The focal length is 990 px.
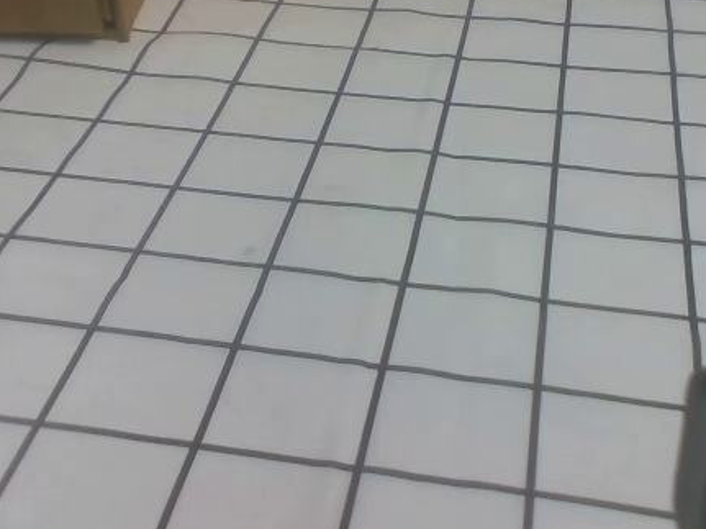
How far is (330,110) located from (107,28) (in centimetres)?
11.9

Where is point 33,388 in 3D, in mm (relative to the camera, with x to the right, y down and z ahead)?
(-96, 37, 302)

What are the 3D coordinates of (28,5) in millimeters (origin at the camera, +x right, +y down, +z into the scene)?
(-145, -116, 448)

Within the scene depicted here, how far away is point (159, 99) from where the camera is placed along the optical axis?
42.6 centimetres

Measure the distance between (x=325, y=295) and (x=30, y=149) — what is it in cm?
14.9

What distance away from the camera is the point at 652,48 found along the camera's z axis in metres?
0.45

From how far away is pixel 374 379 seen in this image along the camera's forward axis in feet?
0.99

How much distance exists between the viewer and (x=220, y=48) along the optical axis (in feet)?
1.50

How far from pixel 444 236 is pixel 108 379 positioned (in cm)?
12.5

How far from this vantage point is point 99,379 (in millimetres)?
305

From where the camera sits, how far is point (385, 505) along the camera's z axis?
26.7 centimetres

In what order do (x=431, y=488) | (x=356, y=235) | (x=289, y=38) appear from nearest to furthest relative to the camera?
(x=431, y=488) → (x=356, y=235) → (x=289, y=38)

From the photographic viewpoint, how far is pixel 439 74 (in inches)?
17.20

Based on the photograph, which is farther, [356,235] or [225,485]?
[356,235]

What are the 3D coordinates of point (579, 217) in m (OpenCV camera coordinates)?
(0.082, -0.017, 0.358)

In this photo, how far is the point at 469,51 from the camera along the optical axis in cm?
45.2

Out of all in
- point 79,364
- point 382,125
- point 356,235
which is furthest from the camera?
point 382,125

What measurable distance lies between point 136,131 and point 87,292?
0.10 meters

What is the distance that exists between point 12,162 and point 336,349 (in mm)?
166

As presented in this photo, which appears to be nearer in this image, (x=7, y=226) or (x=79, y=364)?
(x=79, y=364)

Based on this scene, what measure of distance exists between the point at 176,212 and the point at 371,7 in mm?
177

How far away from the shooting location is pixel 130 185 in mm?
379

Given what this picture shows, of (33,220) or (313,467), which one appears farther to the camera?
(33,220)
